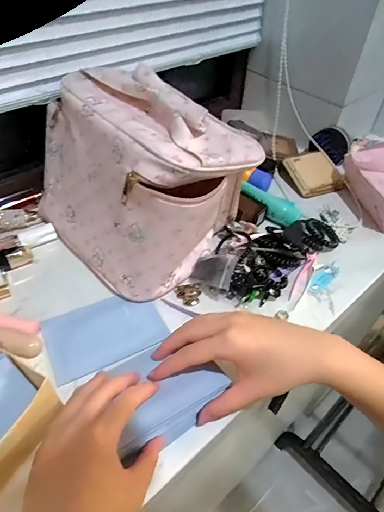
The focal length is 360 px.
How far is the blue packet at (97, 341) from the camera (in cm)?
37.7
